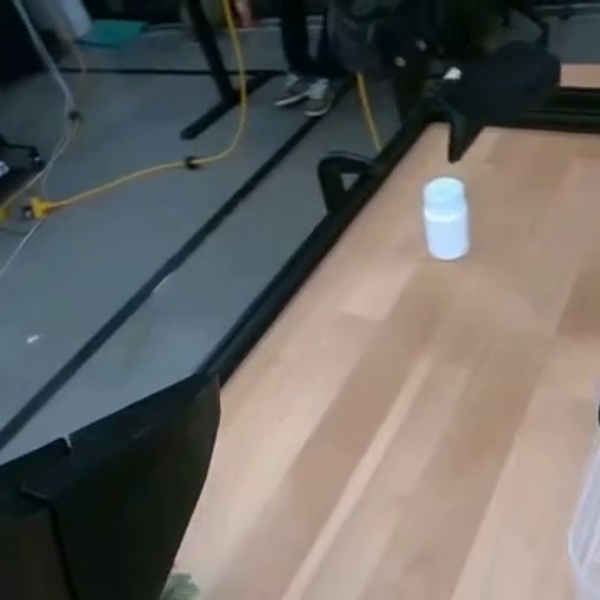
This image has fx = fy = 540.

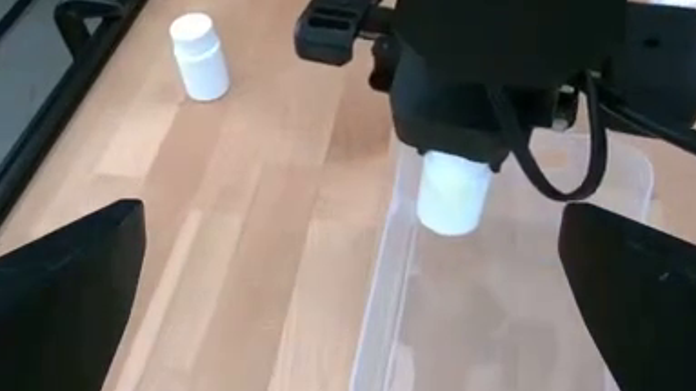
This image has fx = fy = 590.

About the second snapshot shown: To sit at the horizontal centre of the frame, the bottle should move right.
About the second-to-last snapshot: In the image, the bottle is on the right.
